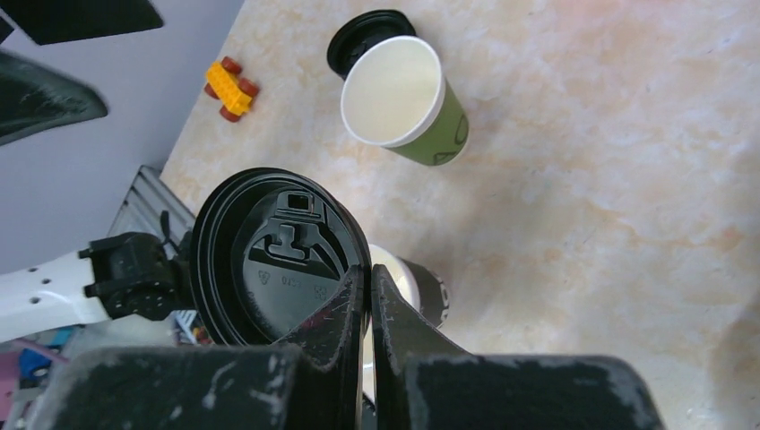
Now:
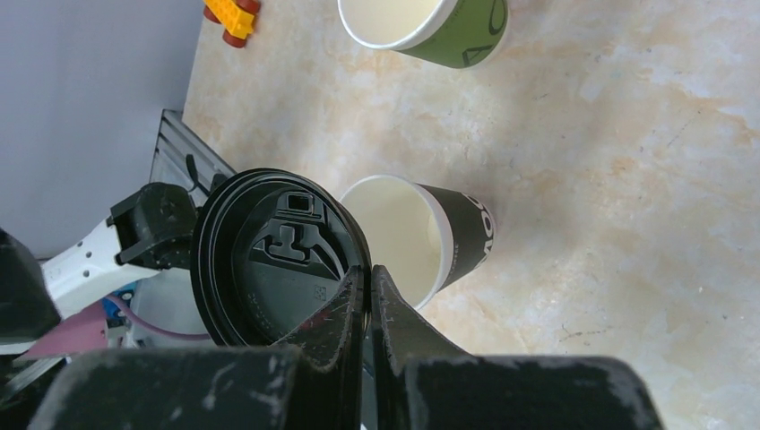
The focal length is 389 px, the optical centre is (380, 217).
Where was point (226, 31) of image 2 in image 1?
[224, 107]
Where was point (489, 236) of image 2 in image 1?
[446, 306]
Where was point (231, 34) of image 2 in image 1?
[228, 110]
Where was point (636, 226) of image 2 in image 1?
[563, 304]
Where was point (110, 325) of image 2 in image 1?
[22, 386]
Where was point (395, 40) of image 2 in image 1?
[387, 140]
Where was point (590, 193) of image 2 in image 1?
[527, 275]
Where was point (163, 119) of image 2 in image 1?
[139, 174]
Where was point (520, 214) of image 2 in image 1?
[471, 289]
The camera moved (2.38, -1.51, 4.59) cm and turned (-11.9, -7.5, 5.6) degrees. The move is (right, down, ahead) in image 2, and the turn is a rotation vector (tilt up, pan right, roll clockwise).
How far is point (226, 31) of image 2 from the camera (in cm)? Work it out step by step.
Same point in image 1: (224, 107)
Lens distortion: small
Without the rotation = (224, 107) rotated by (11.9, 7.5, -5.6) degrees = (257, 35)
Shift in x = 257 - 226 = 31 px
Pixels from centre = 257 - 380 = -123 px
Depth = (focal length * move right - pixels from centre * move ahead) / shift = (389 * 2.38 - (-123) * 4.59) / 31 = (925.82 - (-564.57)) / 31 = 1490.39 / 31 = 48.1 cm
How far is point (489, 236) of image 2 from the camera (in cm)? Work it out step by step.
Same point in image 1: (446, 306)
Lens distortion: small
Without the rotation = (446, 306) rotated by (11.9, 7.5, -5.6) degrees = (502, 216)
Shift in y = 216 - 236 = -20 px
Pixels from centre = 216 - 217 = -1 px
Depth = (focal length * move down - pixels from centre * move ahead) / shift = (389 * (-1.51) - (-1) * 4.59) / (-20) = (-587.39 - (-4.59)) / (-20) = -582.8 / (-20) = 29.1 cm
